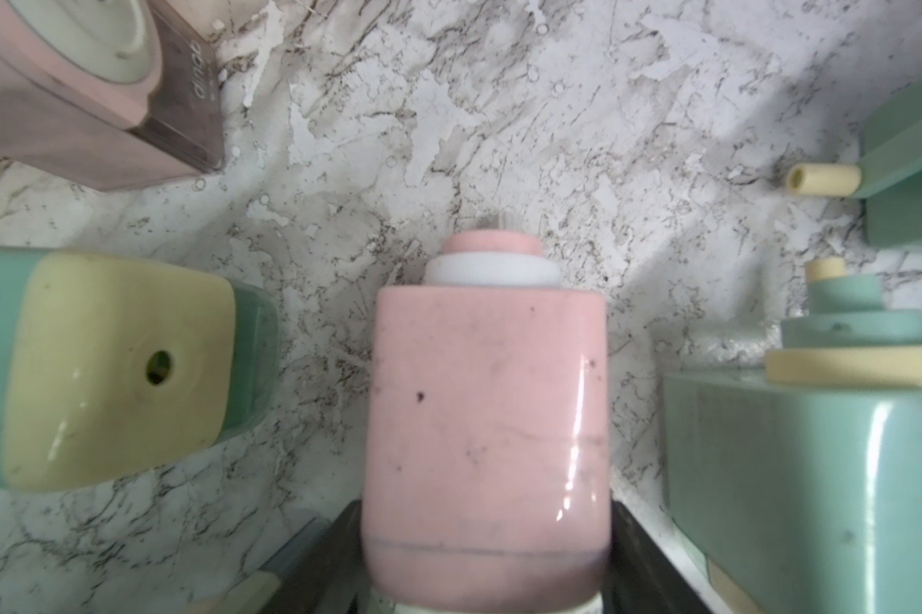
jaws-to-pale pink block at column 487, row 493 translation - 0.1cm to the right / 2.5cm up / 1.3cm back
